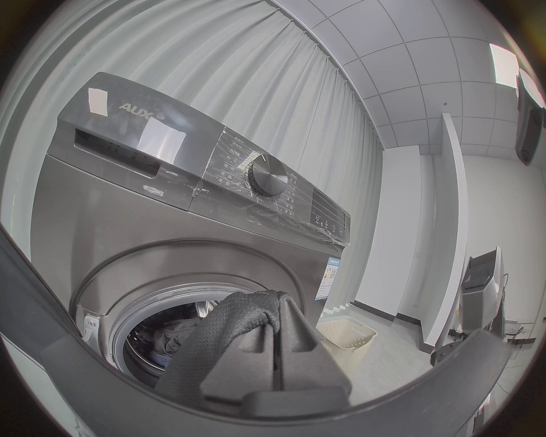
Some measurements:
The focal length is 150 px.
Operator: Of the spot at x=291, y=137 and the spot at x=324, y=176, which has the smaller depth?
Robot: the spot at x=291, y=137
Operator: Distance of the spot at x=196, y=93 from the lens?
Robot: 22.8 in
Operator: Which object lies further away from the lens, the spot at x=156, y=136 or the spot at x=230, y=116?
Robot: the spot at x=230, y=116
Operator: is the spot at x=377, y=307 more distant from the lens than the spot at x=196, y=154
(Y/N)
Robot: Y
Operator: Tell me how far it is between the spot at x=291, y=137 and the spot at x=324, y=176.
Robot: 17.2 in
